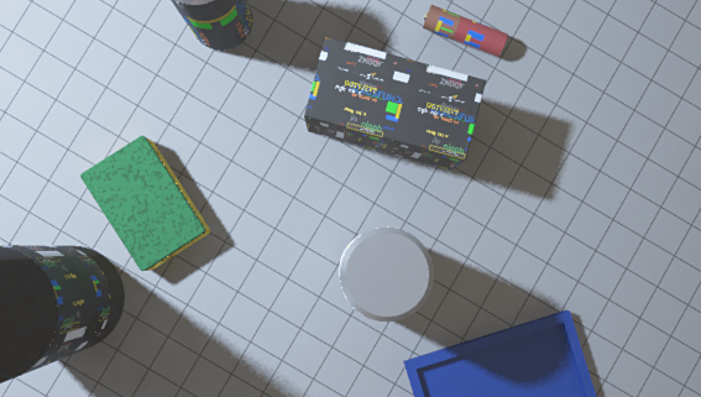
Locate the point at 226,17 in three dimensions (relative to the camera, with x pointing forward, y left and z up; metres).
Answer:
(0.587, 0.093, 0.136)

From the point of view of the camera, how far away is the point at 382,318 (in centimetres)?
53.7

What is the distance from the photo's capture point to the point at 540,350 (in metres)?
0.654

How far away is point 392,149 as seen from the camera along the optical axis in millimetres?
632

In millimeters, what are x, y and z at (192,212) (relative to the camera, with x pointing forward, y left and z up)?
(630, 128, -11)

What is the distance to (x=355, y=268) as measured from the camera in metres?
0.537

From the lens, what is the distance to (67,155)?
66.1 cm

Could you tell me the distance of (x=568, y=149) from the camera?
66.8 centimetres

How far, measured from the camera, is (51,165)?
2.166 ft

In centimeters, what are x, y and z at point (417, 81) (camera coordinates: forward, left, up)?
(58.9, -5.1, 8.9)

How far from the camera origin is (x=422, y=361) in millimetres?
644

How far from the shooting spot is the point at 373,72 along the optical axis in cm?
58.8
